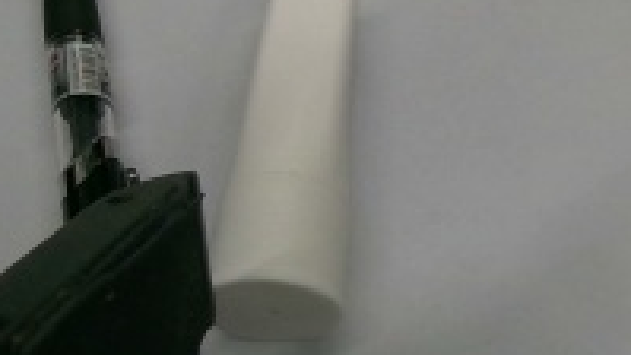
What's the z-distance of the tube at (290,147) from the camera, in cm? approximately 13.3 centimetres
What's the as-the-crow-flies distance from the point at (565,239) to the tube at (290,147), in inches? approximately 2.4 inches
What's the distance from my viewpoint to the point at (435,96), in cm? approximately 16.6 centimetres
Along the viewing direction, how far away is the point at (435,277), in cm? approximately 13.9 centimetres
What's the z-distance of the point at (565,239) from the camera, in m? approximately 0.142 metres
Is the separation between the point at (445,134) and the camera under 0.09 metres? no
